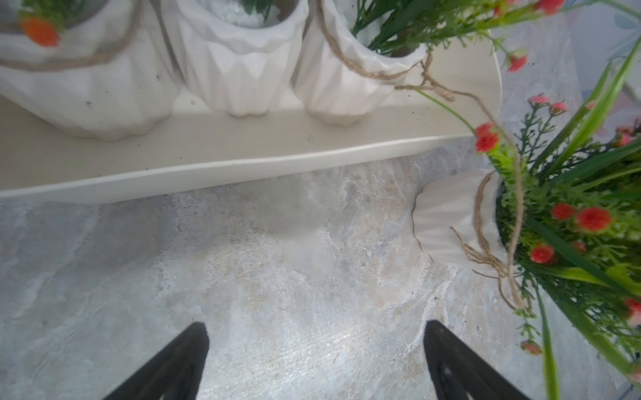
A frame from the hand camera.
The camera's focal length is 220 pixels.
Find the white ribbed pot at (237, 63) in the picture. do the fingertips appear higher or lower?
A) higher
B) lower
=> B
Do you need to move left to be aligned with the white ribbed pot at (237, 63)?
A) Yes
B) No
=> A
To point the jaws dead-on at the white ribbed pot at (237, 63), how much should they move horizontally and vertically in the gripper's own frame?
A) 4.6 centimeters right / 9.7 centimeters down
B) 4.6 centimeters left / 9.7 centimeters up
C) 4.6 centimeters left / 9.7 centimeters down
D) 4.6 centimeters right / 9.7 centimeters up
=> B
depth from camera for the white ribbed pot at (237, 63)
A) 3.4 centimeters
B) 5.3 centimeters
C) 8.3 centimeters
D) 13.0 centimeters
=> D
